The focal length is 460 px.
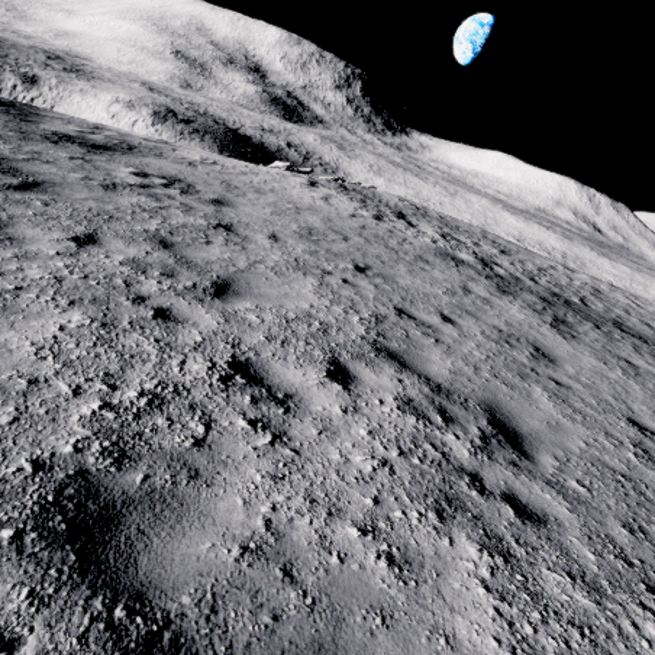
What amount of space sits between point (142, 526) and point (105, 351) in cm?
213

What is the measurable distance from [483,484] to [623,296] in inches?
887

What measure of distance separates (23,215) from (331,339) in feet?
15.0

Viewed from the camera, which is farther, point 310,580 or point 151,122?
point 151,122

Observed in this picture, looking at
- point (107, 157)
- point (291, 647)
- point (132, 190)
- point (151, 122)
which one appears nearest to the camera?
point (291, 647)

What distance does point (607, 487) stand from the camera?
14.2 ft

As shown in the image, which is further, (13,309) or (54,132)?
(54,132)

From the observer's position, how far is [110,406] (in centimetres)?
359

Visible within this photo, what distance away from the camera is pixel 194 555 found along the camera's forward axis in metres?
2.48

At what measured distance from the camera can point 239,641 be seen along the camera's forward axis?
2.08 m

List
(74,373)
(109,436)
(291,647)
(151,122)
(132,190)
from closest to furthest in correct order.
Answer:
(291,647) → (109,436) → (74,373) → (132,190) → (151,122)

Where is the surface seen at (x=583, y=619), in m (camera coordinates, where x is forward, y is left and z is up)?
(2.64, -1.64, -1.88)

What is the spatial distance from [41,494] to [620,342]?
12.8 m

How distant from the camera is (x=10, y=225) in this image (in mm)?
6514

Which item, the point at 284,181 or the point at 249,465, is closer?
the point at 249,465

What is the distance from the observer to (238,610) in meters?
2.22

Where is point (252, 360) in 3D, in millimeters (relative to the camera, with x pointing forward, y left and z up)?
(4862, 736, -355)

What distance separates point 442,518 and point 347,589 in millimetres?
1060

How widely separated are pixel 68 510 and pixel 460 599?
227 cm

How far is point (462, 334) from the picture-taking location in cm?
798

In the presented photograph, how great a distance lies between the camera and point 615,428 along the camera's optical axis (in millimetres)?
5951

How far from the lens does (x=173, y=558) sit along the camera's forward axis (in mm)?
2433

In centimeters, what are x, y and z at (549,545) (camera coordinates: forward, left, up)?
(324, -171, -167)
